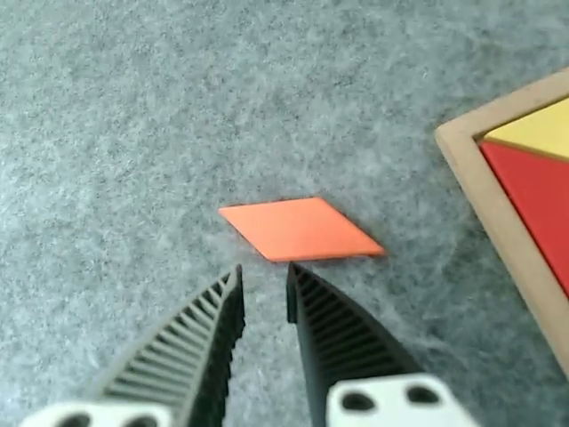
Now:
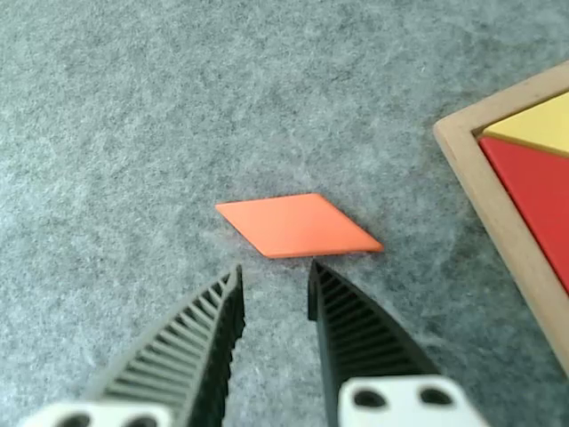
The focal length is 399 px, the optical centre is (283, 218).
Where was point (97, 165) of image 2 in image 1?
[101, 168]
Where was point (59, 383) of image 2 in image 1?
[62, 385]
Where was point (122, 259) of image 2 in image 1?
[126, 262]
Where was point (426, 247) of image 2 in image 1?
[427, 251]
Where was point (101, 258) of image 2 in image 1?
[105, 261]
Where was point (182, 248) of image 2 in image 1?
[186, 251]
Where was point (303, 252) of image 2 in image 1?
[306, 255]
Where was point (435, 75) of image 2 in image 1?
[436, 80]
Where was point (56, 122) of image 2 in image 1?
[60, 125]
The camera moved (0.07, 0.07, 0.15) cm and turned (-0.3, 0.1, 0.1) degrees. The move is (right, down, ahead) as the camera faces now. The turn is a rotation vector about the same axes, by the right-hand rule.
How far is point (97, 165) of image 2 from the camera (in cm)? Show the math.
Same point in image 1: (101, 168)
Lens distortion: small
Corrected for the turn = (101, 168) rotated by (0.3, -0.1, -0.1) degrees = (100, 166)
Disparity in x = 100 - 97 = 3 px, too small to triangulate
Depth: about 21.1 cm
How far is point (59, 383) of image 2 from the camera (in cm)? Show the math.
Same point in image 1: (62, 385)
Lens distortion: small
Corrected for the turn = (62, 385) rotated by (0.3, -0.1, -0.1) degrees = (62, 383)
Disparity in x = 62 - 59 = 3 px, too small to triangulate
Depth: about 18.4 cm
